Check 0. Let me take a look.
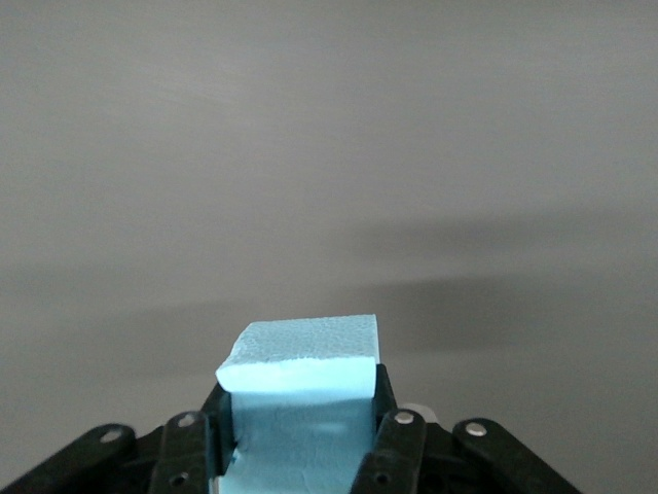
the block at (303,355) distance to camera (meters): 0.13
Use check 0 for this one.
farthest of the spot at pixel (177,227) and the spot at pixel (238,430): spot at pixel (177,227)
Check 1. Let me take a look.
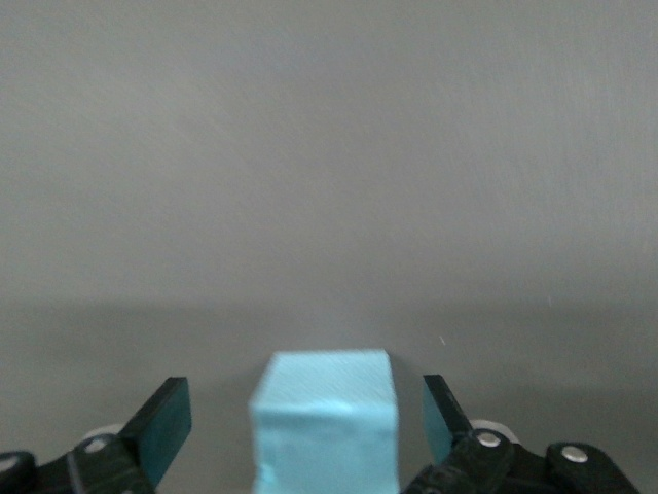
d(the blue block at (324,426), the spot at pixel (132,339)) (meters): 0.12
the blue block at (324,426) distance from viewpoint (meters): 0.16
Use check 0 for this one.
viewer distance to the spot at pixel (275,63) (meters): 0.32
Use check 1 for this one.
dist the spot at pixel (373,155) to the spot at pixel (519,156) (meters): 0.07
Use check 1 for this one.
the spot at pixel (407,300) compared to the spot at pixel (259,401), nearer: spot at pixel (259,401)
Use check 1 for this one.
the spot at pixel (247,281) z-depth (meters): 0.21
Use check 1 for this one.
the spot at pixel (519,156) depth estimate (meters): 0.19
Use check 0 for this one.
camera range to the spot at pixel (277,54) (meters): 0.32
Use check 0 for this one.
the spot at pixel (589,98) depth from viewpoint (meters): 0.32
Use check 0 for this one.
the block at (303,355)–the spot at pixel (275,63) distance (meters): 0.26
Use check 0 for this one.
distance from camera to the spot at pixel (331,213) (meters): 0.34
